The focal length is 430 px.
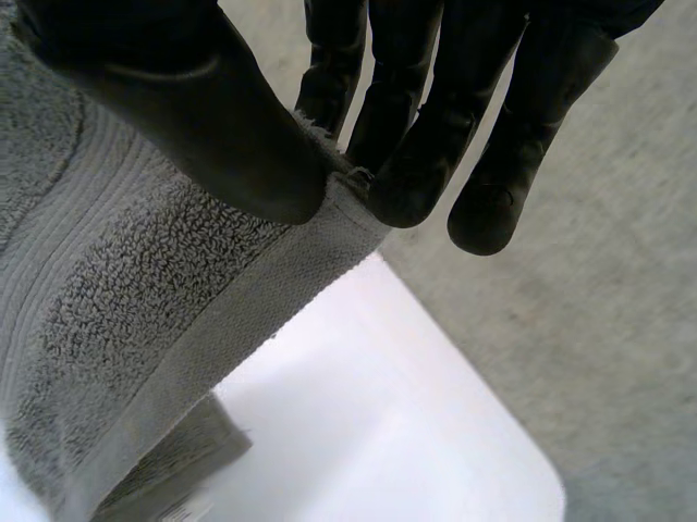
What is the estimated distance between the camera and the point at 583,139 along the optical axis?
57.2 cm

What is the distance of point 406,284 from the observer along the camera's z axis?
29.02 inches

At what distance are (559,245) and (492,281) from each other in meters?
0.108

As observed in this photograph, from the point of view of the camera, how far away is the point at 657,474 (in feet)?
1.882

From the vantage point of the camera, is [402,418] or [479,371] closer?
[402,418]

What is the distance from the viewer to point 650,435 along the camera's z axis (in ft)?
1.878

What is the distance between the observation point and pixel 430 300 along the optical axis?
719 millimetres

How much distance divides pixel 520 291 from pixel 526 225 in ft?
0.327

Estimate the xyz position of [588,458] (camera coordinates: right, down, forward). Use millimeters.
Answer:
(354, 292, 616)

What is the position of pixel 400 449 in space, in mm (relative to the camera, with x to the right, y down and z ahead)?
(60, 209, 463)

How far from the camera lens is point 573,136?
0.577m

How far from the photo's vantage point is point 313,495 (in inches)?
14.29

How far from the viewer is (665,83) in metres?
0.517

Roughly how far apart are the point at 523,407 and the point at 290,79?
27.62 inches

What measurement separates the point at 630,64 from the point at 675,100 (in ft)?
0.229

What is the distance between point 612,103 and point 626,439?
0.456m

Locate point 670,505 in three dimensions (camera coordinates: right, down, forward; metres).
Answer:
(0.435, 0.332, 0.570)

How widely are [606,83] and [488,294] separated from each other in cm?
32.7

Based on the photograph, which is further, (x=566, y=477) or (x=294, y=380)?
(x=566, y=477)

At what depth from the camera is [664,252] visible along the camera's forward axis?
540 mm
